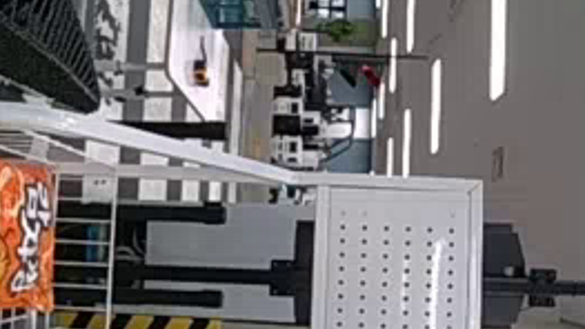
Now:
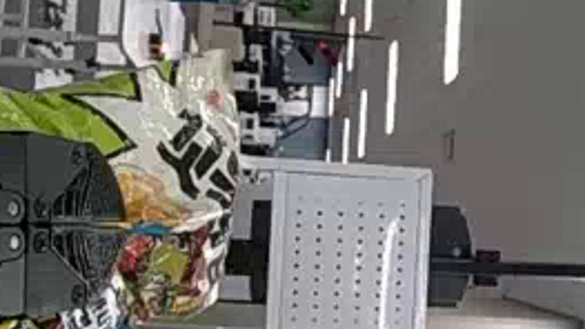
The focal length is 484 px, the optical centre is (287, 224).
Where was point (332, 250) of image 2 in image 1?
[378, 265]
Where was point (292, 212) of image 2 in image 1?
[335, 227]
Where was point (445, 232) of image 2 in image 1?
[497, 250]
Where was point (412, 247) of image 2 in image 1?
[463, 263]
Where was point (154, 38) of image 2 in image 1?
[199, 64]
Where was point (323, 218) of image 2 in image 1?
[368, 233]
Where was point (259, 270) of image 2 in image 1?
[303, 291]
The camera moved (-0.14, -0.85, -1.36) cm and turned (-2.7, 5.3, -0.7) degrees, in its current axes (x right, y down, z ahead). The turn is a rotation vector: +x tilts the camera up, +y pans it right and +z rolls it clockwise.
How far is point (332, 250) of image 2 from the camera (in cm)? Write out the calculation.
Match in image 1: (378, 265)
Lens distortion: small
Without the rotation = (378, 265) rotated by (2.7, -5.3, 0.7) degrees = (332, 243)
Disparity in y = 243 - 250 = -7 px, too small to triangulate
Depth by eye ~ 60.6 cm
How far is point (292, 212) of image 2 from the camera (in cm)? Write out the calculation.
Match in image 1: (335, 227)
Lens distortion: small
Without the rotation = (335, 227) rotated by (2.7, -5.3, 0.7) degrees = (290, 205)
Disparity in y = 205 - 212 = -7 px, too small to triangulate
Depth by eye ~ 59.9 cm
